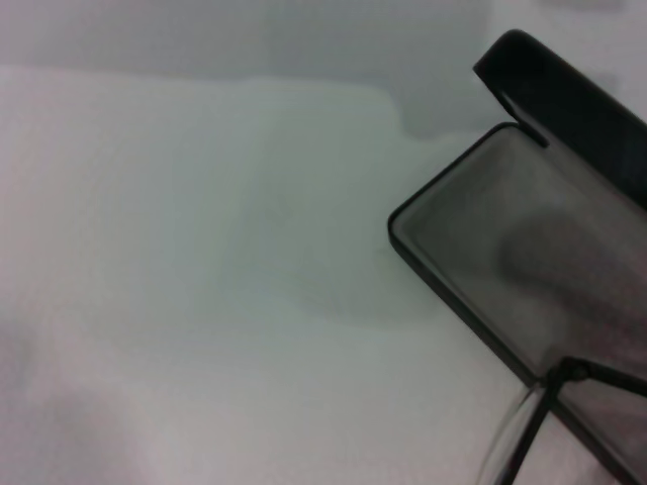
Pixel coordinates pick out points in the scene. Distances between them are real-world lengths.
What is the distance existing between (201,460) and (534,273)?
5.37 inches

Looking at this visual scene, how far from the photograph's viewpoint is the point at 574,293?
0.21 m

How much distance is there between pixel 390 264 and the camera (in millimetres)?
237

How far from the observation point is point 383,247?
240 millimetres

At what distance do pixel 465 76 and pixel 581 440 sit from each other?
0.489ft

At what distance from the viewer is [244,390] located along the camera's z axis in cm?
22.9

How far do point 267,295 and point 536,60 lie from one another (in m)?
0.13

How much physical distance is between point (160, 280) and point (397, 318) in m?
0.10

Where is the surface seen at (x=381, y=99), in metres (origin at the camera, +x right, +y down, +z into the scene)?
(0.022, -0.062, 0.262)

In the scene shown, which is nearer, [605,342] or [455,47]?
[605,342]

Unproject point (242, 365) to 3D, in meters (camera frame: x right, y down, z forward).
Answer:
(-0.033, 0.046, 0.232)

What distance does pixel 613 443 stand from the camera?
19.5 cm

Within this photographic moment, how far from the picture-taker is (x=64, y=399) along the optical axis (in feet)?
0.78

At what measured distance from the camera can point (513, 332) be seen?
0.21 metres

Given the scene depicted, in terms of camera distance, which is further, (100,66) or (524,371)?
(100,66)

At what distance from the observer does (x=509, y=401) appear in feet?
0.71

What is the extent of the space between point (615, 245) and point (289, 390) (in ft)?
0.42

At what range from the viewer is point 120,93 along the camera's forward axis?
281 millimetres

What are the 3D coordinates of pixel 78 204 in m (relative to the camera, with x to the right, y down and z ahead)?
(-0.108, -0.017, 0.265)

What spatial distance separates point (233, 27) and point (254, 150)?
6.5 centimetres

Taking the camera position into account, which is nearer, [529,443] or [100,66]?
[529,443]
